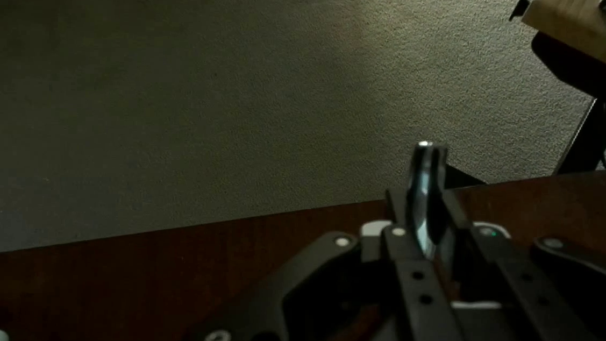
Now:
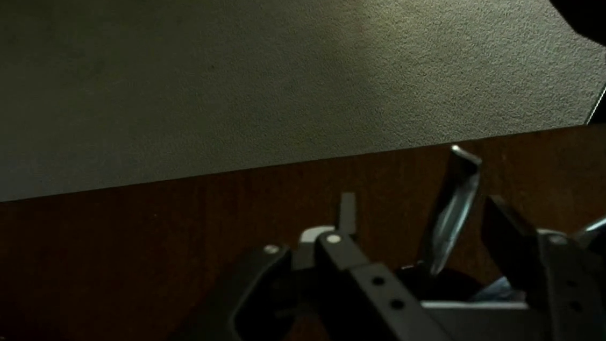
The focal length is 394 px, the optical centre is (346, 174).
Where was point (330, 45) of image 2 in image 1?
[330, 52]
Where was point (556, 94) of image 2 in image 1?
[550, 99]
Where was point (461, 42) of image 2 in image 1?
[458, 48]
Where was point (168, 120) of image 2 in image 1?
[173, 127]
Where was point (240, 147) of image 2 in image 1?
[244, 153]
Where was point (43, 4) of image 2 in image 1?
[47, 12]
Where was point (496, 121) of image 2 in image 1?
[491, 126]
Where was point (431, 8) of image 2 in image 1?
[429, 14]
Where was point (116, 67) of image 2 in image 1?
[121, 75]
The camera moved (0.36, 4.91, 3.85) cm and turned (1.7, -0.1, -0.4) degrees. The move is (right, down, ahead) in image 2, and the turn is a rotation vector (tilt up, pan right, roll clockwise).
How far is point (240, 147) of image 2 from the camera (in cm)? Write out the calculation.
Same point in image 1: (244, 153)
Lens distortion: small
Corrected for the turn = (244, 153) rotated by (-1.7, 0.1, 0.4) degrees = (245, 164)
Parallax in y = 164 - 147 = 17 px
Pixels from centre = 164 - 174 = -10 px
Depth = (focal length * move down - pixels from centre * move ahead) / parallax = (394 * 4.91 - (-10) * 3.85) / 17 = (1934.54 - (-38.5)) / 17 = 1973.04 / 17 = 116.1 cm
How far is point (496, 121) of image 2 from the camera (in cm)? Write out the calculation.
Same point in image 1: (491, 126)
Lens distortion: small
Corrected for the turn = (491, 126) rotated by (-1.7, 0.1, 0.4) degrees = (492, 139)
Parallax in y = 139 - 121 = 18 px
Pixels from centre = 139 - 174 = -35 px
Depth = (focal length * move down - pixels from centre * move ahead) / parallax = (394 * 4.91 - (-35) * 3.85) / 18 = (1934.54 - (-134.75)) / 18 = 2069.29 / 18 = 115.0 cm
